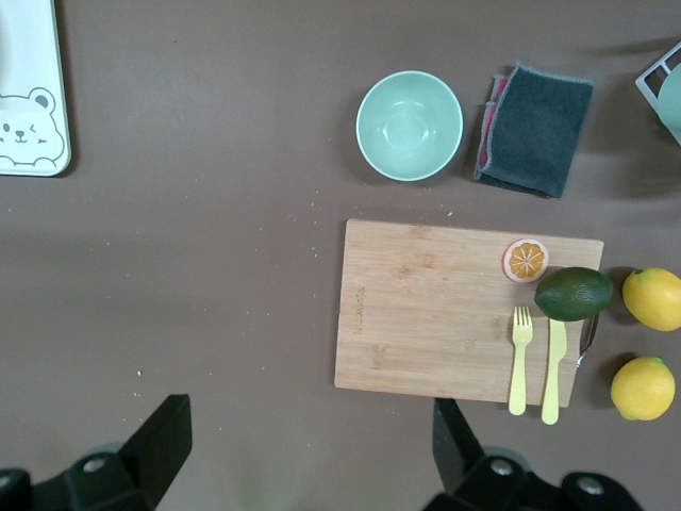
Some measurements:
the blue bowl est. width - 0.119 m.
